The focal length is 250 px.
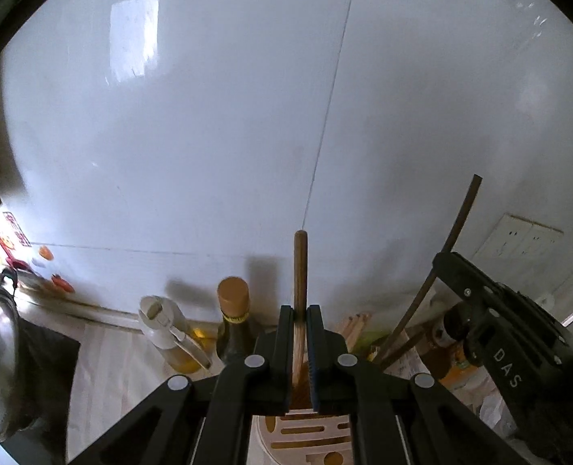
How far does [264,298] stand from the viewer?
32.0 centimetres

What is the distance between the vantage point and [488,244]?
0.262 metres

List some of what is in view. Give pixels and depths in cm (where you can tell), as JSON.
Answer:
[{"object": "light wooden chopstick", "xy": [300, 267]}, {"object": "oil dispenser", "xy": [166, 328], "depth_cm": 25.1}, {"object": "brown-capped bottle", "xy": [234, 320], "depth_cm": 24.5}, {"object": "striped counter", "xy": [105, 360], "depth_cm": 32.3}]

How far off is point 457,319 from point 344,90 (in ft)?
1.218

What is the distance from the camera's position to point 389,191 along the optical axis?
0.209 m

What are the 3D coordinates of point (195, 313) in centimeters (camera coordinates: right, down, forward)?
(-14.1, 12.3, 35.1)

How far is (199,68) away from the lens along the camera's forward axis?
0.132m

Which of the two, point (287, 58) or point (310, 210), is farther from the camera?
point (310, 210)

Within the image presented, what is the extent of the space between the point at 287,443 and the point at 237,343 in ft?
0.465

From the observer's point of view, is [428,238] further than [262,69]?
Yes

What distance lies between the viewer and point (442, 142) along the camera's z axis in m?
0.171

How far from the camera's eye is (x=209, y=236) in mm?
241

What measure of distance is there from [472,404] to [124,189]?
0.726 meters

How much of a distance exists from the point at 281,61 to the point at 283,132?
54mm

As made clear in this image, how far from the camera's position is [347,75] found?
0.459 ft

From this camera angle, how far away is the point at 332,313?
35.2 cm

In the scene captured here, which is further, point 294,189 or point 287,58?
point 294,189

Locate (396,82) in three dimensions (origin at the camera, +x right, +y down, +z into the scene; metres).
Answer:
(0.076, -0.108, 0.141)
